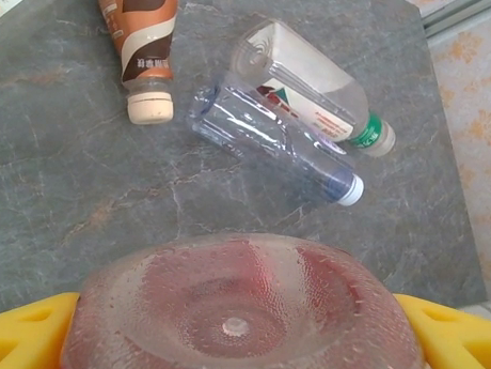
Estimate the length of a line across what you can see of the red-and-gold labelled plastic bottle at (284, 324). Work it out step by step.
Physical span: about 6.0 cm
Edge pixels: (72, 324), (409, 324)
Span in pixels = 409 - 72 = 337 px
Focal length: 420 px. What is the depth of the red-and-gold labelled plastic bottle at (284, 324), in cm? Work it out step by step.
Depth = focal length * physical span / span in pixels = 420 * 6.0 / 337 = 7.5 cm
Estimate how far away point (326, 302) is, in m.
0.08
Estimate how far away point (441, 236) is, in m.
0.55
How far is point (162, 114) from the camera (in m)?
0.30
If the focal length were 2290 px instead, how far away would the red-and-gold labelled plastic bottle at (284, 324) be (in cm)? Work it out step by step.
Depth = focal length * physical span / span in pixels = 2290 * 6.0 / 337 = 40.8 cm
